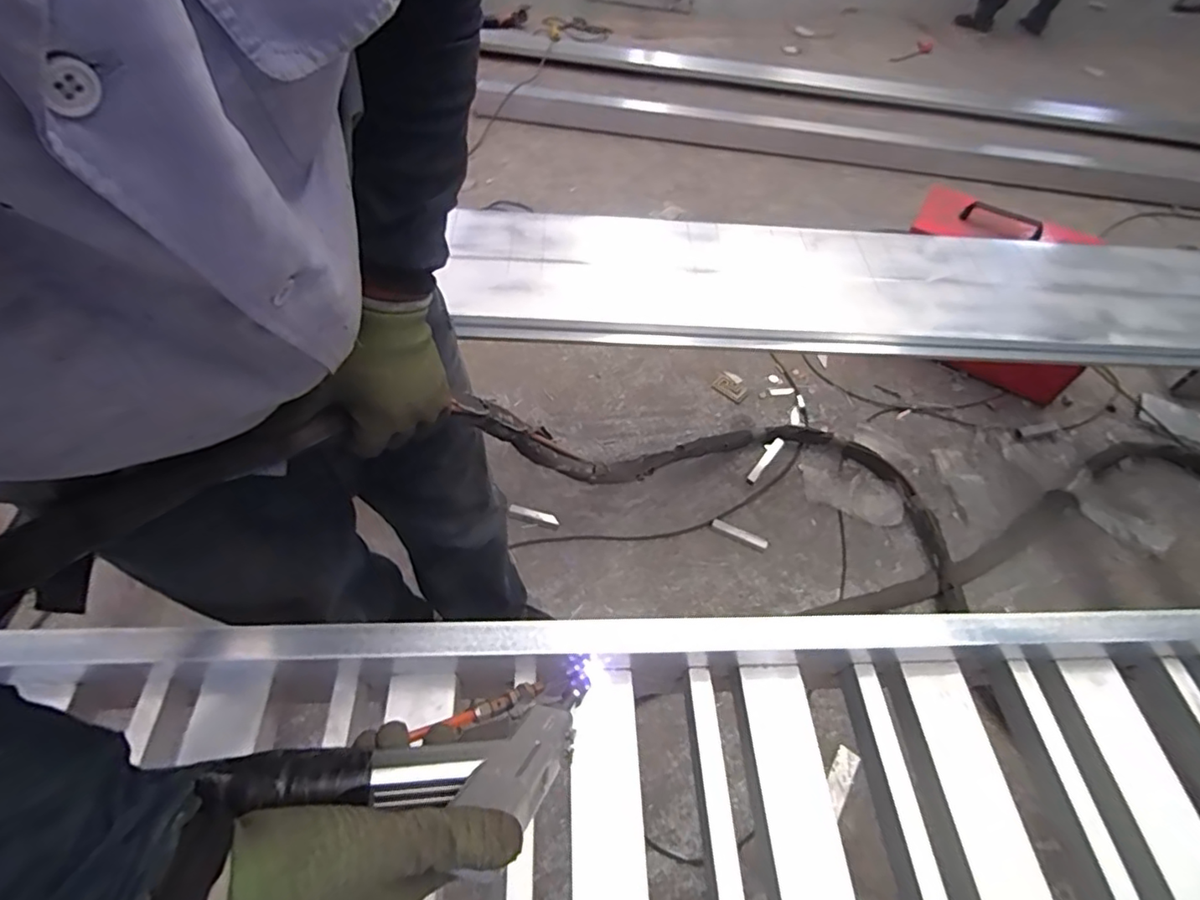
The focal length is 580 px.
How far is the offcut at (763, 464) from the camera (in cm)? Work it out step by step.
Edge pixels: (780, 438), (747, 483)
True size ~ 14.0 cm
Size in the image = sqrt((780 - 747)**2 + (483 - 438)**2) = 56 px
Distance = focal length * true size / size in the image = 580 * 14.0 / 56 = 145.0 cm
